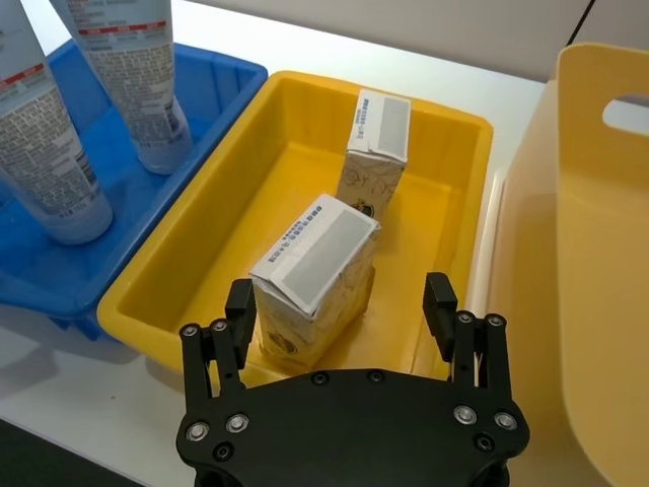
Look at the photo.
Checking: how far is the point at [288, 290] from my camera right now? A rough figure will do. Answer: roughly 7 inches
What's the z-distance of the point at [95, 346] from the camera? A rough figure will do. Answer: roughly 10 inches
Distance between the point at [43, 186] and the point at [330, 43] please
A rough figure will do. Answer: roughly 14 inches
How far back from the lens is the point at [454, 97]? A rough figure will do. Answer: roughly 16 inches
